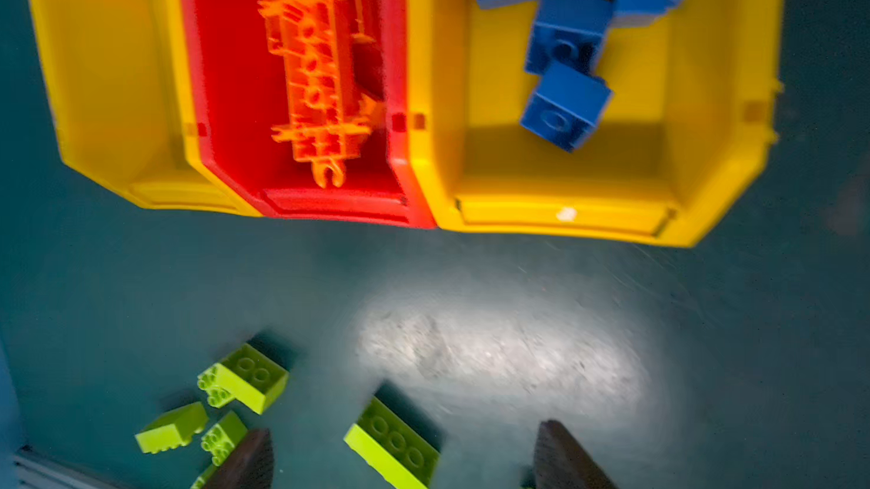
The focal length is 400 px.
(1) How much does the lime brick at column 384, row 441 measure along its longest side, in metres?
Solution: 0.063 metres
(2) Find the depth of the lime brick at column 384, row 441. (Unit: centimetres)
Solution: 28.0 centimetres
